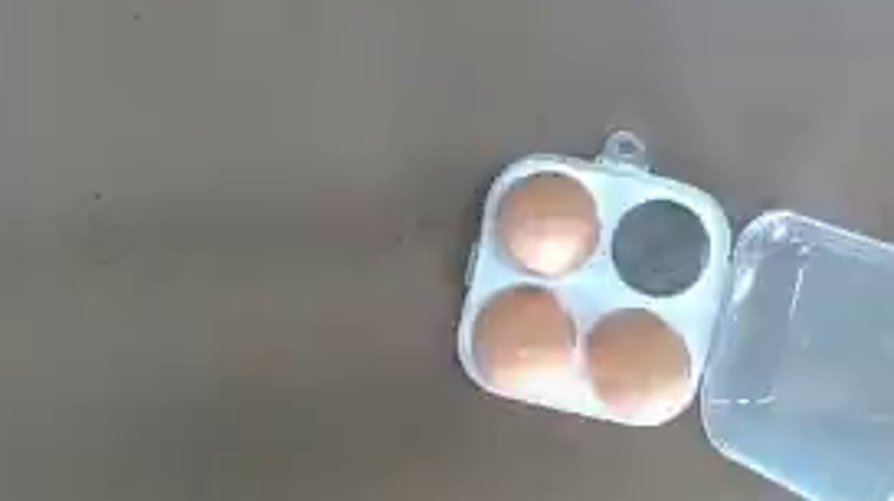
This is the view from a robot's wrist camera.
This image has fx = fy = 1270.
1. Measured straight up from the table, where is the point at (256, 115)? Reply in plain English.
Relative to the table, the height of the point at (256, 115) is 0.000m.
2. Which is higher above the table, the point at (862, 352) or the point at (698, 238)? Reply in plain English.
Of the point at (862, 352) and the point at (698, 238), the point at (862, 352) is higher.
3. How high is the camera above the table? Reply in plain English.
The camera is 0.546m above the table.
